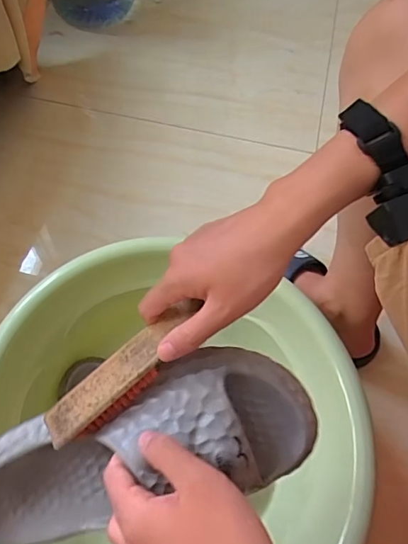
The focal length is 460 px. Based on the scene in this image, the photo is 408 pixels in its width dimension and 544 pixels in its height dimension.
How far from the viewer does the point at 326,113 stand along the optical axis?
1.049m

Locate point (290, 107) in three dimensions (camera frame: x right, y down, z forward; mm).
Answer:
(204, -392, 1081)

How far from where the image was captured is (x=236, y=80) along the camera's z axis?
1.122 m

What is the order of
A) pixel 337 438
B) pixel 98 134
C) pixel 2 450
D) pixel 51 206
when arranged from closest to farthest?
pixel 2 450, pixel 337 438, pixel 51 206, pixel 98 134

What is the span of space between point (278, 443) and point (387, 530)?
1.315 feet

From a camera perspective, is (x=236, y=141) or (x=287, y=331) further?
(x=236, y=141)

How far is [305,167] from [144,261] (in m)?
0.371

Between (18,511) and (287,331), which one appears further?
(287,331)

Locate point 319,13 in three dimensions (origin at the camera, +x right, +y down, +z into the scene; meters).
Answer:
(0.340, -0.762, 1.309)

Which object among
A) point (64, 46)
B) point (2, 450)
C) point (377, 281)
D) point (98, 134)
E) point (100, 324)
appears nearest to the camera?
point (2, 450)

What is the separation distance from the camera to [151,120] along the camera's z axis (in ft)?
3.415

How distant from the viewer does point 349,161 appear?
1.113 ft

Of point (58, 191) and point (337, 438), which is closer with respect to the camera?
point (337, 438)

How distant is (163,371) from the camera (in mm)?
392

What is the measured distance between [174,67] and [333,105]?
407mm

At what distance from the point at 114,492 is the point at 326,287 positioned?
460mm

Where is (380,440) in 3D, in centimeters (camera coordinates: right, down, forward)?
(25.4, 24.0, 74.8)

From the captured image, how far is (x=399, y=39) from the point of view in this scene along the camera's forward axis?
40.6 cm

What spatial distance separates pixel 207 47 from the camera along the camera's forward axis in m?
1.164

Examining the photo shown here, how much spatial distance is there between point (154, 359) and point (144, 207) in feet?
1.939

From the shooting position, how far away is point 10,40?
913 mm

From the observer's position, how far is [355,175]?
33.7 centimetres

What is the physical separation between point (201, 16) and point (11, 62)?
0.558m
